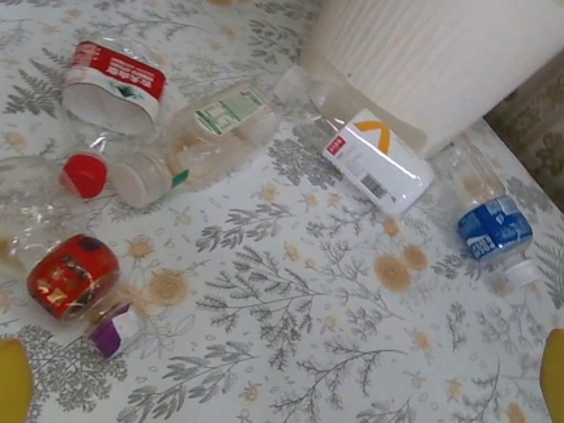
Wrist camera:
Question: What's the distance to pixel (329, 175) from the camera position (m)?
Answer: That's 0.537 metres.

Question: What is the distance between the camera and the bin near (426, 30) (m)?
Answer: It's about 0.459 metres away.

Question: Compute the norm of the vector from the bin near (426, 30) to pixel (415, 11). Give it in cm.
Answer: Roughly 2.0 centimetres.

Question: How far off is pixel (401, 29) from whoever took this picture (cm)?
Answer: 47.0 centimetres or so.

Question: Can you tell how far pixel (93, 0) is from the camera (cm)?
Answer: Around 52.5 centimetres.

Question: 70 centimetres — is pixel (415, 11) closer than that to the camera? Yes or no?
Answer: Yes

